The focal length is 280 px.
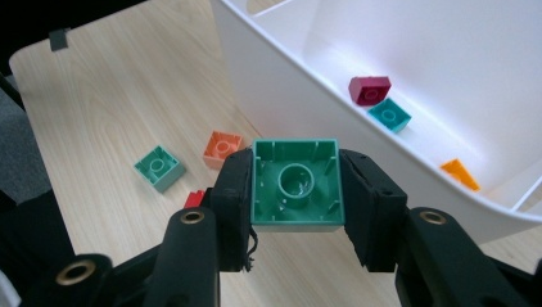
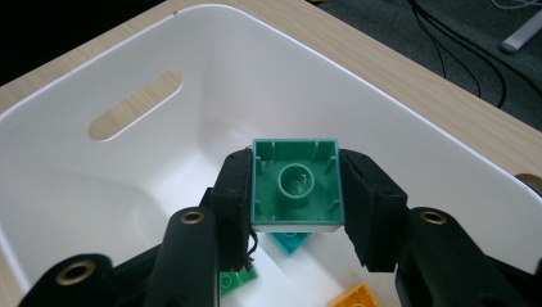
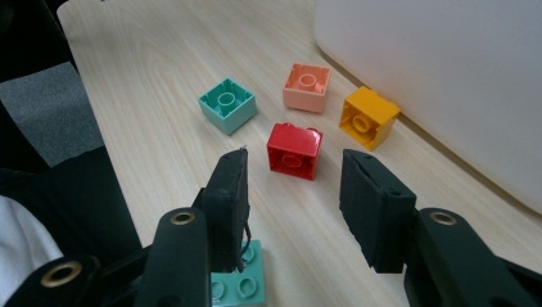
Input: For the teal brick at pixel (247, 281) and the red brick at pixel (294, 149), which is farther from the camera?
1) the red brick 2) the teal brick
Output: 1
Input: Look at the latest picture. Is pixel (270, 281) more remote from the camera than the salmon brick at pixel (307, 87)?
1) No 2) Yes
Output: 1
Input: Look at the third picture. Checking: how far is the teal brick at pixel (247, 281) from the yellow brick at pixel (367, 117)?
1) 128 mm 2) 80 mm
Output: 1
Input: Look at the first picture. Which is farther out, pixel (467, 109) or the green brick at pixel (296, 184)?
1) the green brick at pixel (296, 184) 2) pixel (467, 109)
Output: 2
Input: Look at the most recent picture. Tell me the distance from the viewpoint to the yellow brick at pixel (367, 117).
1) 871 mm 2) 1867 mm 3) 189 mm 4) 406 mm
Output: 3
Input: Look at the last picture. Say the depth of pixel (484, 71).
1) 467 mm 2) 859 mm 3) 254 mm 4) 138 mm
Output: 4
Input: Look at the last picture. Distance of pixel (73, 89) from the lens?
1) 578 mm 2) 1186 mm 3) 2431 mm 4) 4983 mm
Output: 2
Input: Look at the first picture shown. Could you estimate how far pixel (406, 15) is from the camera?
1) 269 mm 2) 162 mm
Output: 1
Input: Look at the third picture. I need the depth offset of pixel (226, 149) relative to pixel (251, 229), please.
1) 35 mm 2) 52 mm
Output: 1
